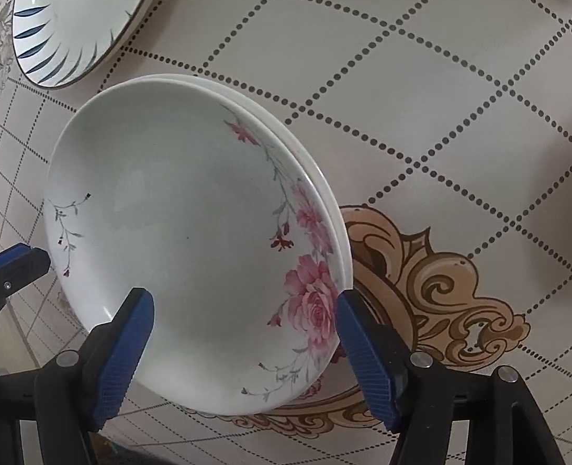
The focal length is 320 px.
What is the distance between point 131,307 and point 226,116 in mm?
86

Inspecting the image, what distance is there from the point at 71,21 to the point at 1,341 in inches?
24.74

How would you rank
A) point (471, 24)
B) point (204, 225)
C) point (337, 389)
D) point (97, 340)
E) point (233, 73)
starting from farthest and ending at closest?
1. point (337, 389)
2. point (204, 225)
3. point (233, 73)
4. point (471, 24)
5. point (97, 340)

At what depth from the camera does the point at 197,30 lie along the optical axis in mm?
149

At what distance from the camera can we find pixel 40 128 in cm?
21.0

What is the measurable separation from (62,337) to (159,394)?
0.711ft

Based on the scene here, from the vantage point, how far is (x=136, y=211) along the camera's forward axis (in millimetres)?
181

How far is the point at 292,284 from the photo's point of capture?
0.535 ft

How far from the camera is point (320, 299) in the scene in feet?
0.493

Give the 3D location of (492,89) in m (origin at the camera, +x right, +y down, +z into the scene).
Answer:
(0.101, -0.064, 0.120)

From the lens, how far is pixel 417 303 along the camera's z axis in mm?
166

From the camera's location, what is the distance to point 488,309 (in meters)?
0.154

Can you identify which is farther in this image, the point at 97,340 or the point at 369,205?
the point at 369,205

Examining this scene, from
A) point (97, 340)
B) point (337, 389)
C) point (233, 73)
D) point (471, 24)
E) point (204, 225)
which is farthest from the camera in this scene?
point (337, 389)

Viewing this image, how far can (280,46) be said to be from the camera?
142mm

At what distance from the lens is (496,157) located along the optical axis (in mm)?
130

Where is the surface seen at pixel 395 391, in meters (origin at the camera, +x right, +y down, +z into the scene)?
(0.029, 0.040, 0.072)

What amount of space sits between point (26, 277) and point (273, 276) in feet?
0.505

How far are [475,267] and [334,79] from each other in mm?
120

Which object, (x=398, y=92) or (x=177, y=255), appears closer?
(x=398, y=92)

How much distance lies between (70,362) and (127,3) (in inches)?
8.23

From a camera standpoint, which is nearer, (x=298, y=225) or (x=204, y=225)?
(x=298, y=225)

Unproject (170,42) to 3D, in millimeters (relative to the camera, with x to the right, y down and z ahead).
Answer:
(-65, -111, 156)
